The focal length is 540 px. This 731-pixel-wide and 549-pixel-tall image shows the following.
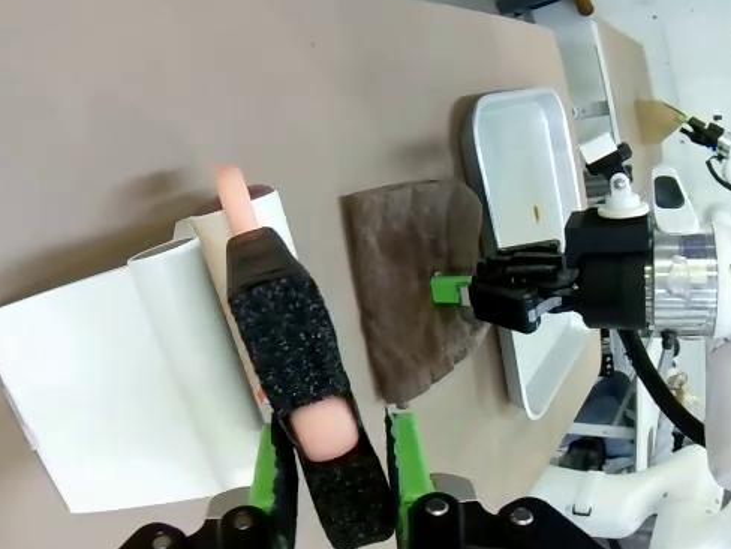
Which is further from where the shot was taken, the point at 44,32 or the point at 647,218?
the point at 647,218

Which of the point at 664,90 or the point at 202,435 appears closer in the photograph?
the point at 202,435

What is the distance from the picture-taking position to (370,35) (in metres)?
0.409

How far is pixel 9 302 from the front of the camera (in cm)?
19.9

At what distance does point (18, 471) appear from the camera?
0.640ft

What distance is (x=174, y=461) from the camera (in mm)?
201

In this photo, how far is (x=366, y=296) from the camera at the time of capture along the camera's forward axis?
0.382m

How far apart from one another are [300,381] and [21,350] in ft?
0.478

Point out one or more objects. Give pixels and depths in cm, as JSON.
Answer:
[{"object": "lint roller handle", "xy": [286, 335], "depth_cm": 11.7}]

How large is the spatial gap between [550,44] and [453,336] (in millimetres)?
583

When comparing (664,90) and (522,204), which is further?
(664,90)

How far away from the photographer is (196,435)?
19.0cm

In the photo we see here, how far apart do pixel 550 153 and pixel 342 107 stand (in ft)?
1.470

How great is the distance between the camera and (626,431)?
198.5cm

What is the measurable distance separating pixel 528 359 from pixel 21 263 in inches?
22.21

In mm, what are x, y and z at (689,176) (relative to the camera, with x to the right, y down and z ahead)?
(2003, -637, 2909)

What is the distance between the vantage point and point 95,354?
0.190 metres

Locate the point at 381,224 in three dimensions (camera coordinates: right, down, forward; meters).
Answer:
(0.011, -0.037, 0.390)
